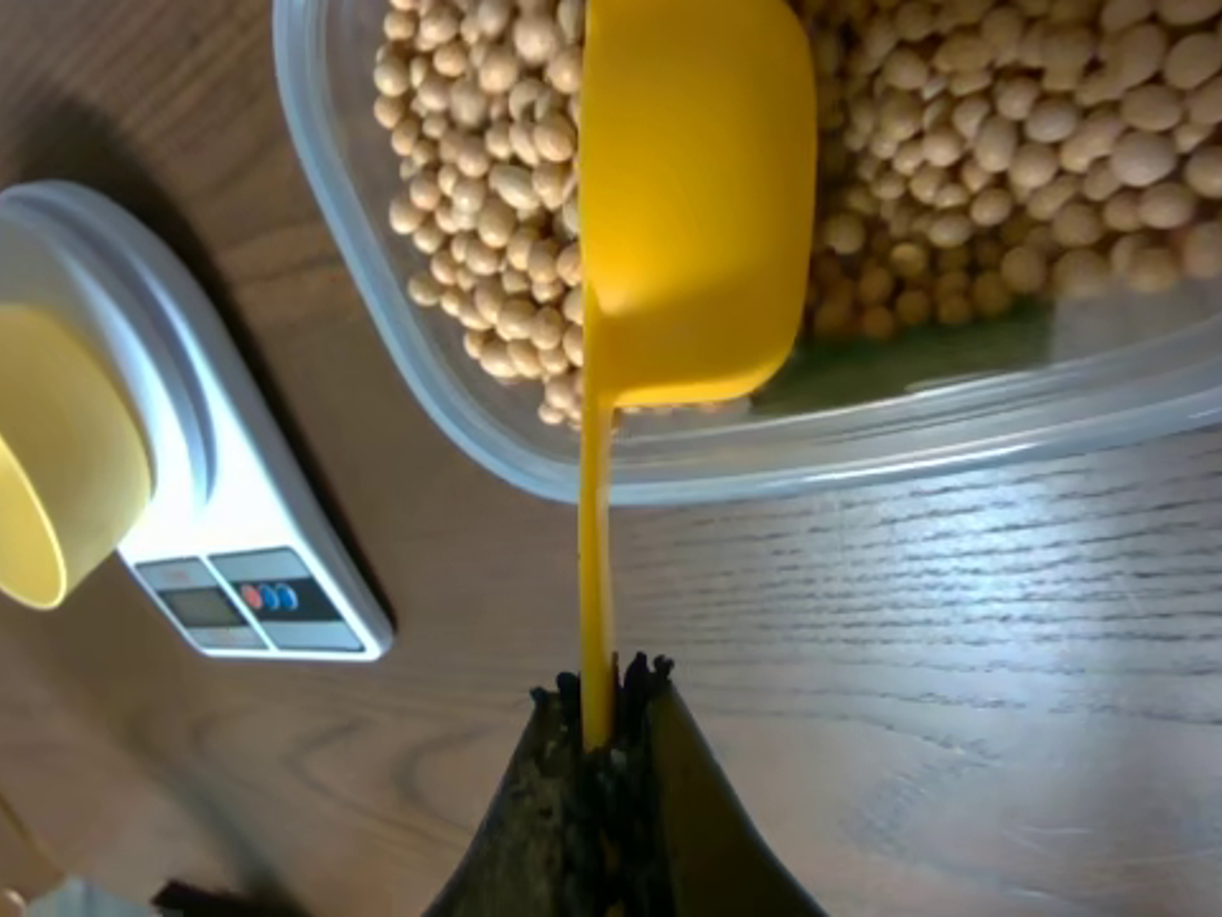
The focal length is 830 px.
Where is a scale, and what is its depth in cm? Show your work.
Location: (230, 548)
Opposite edges: (8, 189), (314, 658)
Size in the image = sqrt((314 - 8)^2 + (658 - 189)^2) = 560 px
True size: about 21.7 cm
Distance = focal length * true size / size in the image = 830 * 21.7 / 560 = 32.2 cm
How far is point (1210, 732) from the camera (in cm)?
19.0
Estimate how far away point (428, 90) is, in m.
0.150
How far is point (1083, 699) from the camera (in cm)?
20.3
